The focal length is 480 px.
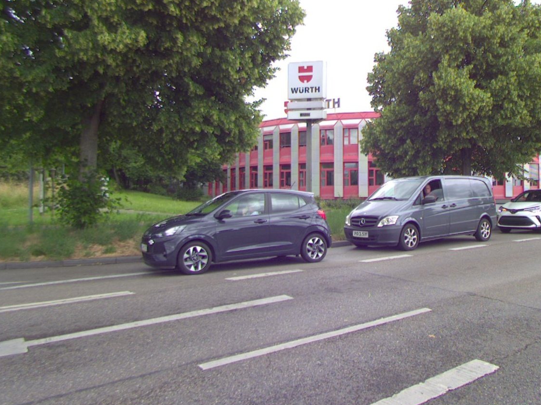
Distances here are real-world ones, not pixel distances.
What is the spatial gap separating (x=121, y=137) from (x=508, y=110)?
41.9ft

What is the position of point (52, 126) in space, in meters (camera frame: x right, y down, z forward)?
(-5.52, -1.89, 12.89)

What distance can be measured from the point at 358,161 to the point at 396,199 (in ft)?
92.2

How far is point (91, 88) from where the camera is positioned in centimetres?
1164

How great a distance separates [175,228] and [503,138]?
14726 millimetres

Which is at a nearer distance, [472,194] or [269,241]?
[269,241]

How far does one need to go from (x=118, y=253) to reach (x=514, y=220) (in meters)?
12.5

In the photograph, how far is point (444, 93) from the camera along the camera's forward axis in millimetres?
15769

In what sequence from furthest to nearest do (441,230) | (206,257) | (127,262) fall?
(441,230), (127,262), (206,257)

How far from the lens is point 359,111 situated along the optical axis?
129ft

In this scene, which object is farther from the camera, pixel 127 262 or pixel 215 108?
pixel 215 108

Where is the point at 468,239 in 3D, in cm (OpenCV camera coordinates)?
(560, 102, 1297)

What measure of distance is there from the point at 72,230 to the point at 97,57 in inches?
176

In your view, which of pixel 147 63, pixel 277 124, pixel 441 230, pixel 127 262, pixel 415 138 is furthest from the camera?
pixel 277 124

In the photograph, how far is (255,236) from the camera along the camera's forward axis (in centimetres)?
904

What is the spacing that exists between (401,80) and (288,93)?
31.6ft

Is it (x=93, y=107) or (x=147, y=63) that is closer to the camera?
(x=147, y=63)

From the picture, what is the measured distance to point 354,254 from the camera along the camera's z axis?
10340mm

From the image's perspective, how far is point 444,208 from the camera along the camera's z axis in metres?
11.9

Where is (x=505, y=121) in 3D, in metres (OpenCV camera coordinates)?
(8.25, -2.74, 15.77)

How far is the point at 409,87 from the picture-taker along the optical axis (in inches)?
733

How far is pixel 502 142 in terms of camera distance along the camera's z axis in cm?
1797

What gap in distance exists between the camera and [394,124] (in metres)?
18.4
